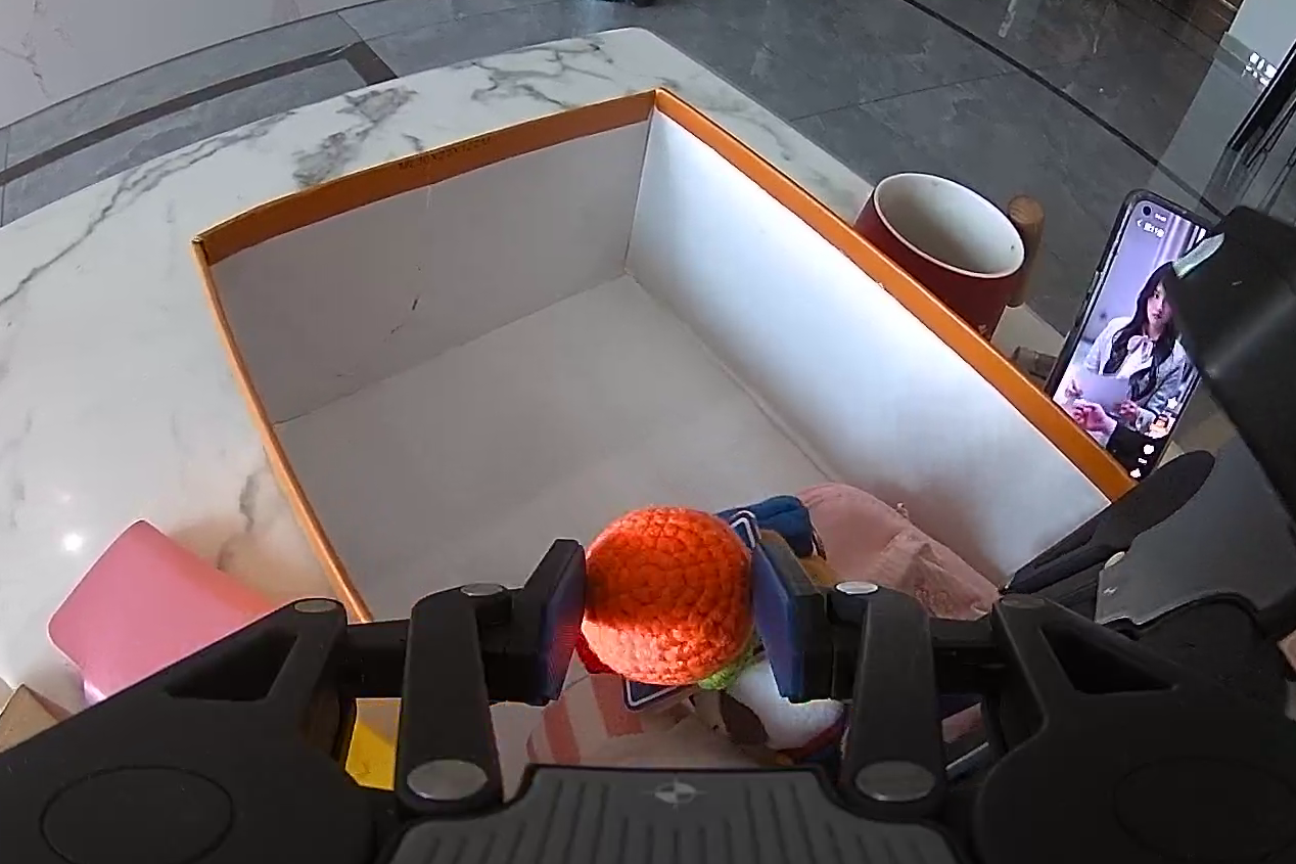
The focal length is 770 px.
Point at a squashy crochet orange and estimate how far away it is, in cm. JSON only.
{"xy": [665, 593], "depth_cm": 13.9}
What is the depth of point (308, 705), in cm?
6.9
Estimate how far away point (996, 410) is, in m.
0.257
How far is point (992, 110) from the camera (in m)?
1.618
